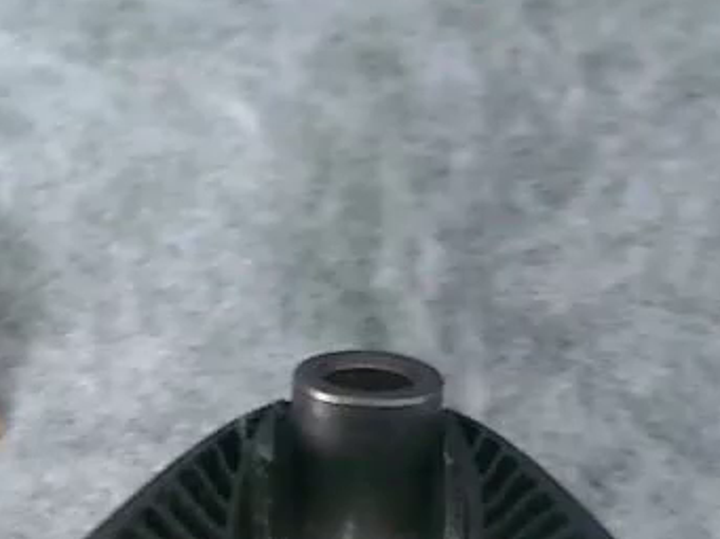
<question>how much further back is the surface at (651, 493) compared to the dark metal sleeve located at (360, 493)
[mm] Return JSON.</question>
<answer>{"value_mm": 25}</answer>
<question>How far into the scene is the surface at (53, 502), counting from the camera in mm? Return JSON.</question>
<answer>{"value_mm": 154}</answer>
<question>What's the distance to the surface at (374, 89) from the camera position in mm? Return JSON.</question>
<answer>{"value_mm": 132}</answer>
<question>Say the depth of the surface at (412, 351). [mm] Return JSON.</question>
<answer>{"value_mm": 139}</answer>
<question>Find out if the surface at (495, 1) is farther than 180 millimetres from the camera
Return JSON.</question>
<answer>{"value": false}</answer>
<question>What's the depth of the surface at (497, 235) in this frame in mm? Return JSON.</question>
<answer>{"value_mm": 134}</answer>
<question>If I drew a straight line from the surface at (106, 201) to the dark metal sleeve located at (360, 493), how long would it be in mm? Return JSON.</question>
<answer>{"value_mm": 59}</answer>
